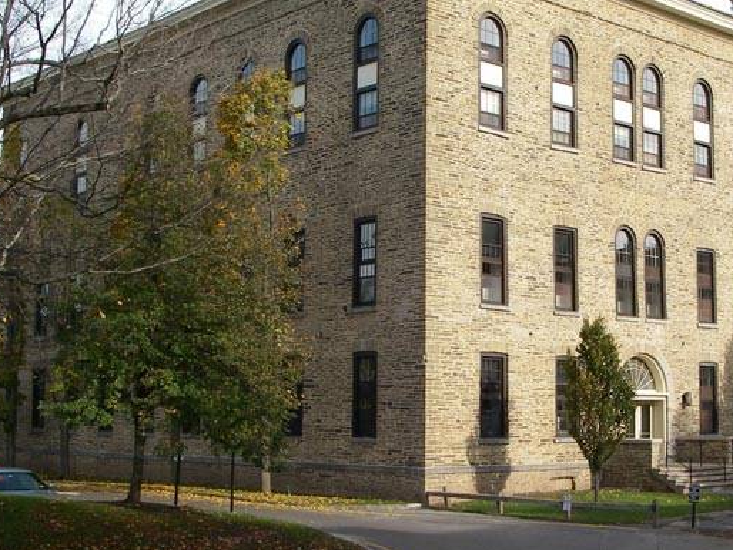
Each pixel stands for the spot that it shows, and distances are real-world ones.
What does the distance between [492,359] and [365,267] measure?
4210 millimetres

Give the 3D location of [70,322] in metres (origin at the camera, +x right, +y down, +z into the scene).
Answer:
(-5.79, 0.93, 23.36)

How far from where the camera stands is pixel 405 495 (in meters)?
29.3

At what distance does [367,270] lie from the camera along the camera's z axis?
3149 centimetres

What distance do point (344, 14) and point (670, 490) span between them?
1586 cm

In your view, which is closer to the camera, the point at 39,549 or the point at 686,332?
the point at 39,549

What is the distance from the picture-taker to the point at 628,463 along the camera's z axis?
32.3 metres

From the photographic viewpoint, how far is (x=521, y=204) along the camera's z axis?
31.8m

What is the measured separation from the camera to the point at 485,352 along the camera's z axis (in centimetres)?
3057

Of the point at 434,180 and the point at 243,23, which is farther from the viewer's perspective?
the point at 243,23

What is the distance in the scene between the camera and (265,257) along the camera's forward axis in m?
25.2

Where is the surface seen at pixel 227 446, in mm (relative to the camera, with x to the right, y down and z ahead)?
(-2707, 3356, 23108)

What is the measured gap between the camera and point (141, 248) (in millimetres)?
21725

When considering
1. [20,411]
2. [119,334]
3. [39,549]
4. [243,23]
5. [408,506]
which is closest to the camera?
[39,549]

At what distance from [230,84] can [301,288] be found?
272 inches

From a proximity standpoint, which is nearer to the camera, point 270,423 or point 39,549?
point 39,549

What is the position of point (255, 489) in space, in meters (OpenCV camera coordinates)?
(-3.13, 6.11, 33.61)

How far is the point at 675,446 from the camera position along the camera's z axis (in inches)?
1393

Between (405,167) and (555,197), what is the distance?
495 cm

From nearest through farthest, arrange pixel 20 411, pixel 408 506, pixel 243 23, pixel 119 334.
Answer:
pixel 119 334 < pixel 408 506 < pixel 243 23 < pixel 20 411

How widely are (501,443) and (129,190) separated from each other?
1561 centimetres

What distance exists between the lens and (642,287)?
3506 cm

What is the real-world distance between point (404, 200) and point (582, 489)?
9.59 meters
